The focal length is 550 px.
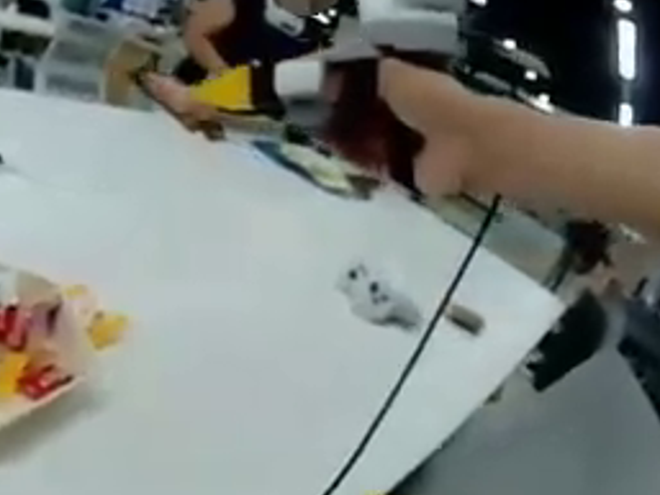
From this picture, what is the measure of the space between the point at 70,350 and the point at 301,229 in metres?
0.71

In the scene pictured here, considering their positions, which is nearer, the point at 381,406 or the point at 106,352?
the point at 106,352

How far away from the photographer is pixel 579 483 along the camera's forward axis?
0.33 meters

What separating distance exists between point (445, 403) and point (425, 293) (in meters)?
0.40

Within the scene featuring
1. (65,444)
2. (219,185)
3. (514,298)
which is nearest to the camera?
(65,444)

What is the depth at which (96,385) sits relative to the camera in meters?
0.39

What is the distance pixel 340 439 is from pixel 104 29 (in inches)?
123.61

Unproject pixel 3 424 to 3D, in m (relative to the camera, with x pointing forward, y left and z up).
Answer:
(0.272, 0.190, -0.109)

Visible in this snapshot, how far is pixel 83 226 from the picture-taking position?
63.1 cm

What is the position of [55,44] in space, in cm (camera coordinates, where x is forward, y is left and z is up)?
(263.0, 147.7, 117.2)

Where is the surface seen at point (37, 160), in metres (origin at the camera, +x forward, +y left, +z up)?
(0.759, 0.452, 0.142)

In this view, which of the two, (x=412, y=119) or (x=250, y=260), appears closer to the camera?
(x=412, y=119)

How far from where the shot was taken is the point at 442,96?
32.2 cm

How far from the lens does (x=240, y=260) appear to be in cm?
77.0

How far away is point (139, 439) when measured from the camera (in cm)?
36.2

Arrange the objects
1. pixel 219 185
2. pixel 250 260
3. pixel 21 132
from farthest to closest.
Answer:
pixel 219 185 > pixel 21 132 > pixel 250 260

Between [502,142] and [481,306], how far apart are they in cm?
92.3

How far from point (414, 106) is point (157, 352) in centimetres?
31.3

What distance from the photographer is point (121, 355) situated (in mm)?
442

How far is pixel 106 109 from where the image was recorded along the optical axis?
4.307 ft

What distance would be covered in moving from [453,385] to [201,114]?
0.53 m

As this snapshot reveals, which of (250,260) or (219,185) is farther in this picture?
(219,185)

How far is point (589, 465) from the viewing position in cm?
34.0
